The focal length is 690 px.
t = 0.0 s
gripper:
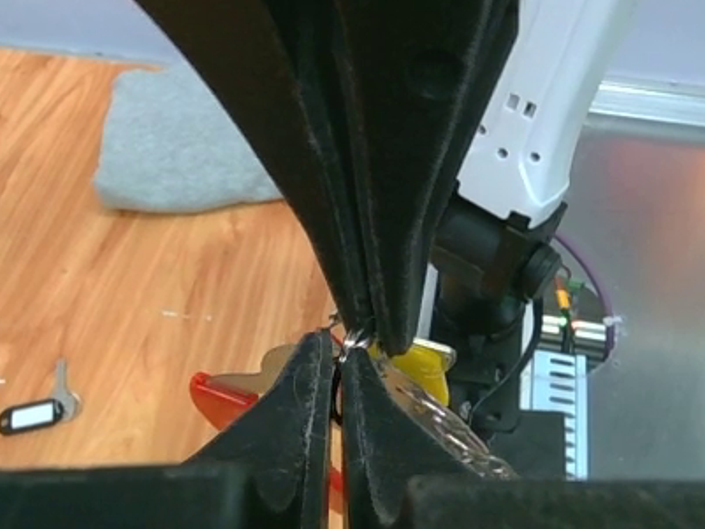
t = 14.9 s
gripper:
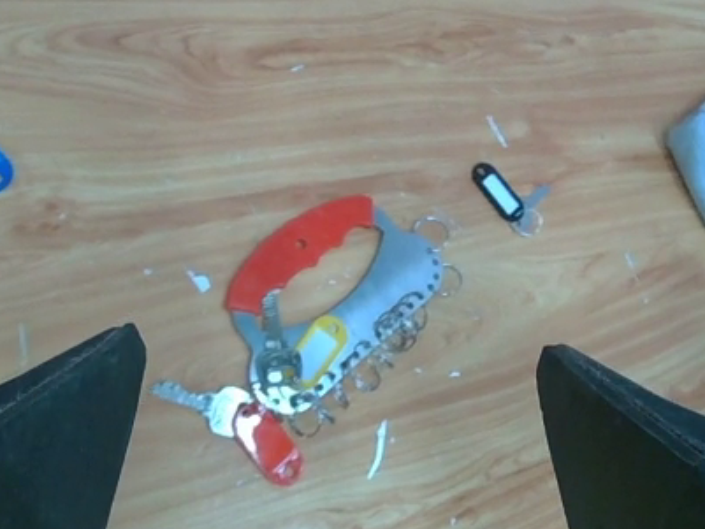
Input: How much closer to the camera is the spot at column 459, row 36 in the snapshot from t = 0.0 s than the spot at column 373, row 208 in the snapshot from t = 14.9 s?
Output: 34.8 centimetres
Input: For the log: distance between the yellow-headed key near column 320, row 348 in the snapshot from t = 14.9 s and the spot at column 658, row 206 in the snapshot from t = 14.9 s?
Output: 33.0 centimetres
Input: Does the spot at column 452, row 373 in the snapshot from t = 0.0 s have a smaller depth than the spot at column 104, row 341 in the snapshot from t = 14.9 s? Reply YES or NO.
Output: NO
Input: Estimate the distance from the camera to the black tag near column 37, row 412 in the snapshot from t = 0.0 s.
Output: 49.1 centimetres
